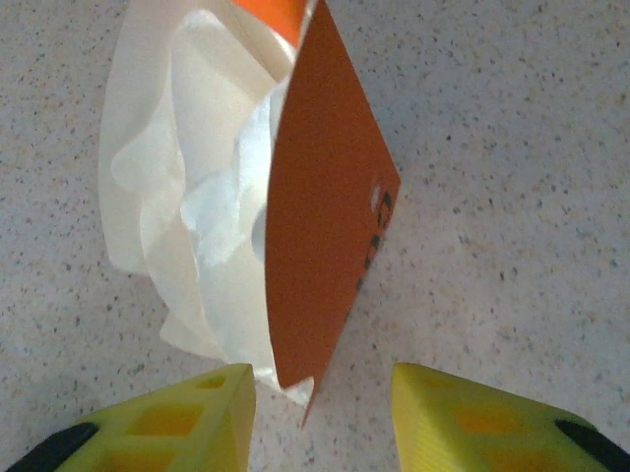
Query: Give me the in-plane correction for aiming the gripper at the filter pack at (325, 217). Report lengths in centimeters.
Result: 0.1 cm to the right, 2.9 cm up
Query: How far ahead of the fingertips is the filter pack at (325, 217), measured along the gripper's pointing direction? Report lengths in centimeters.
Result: 3.4 cm
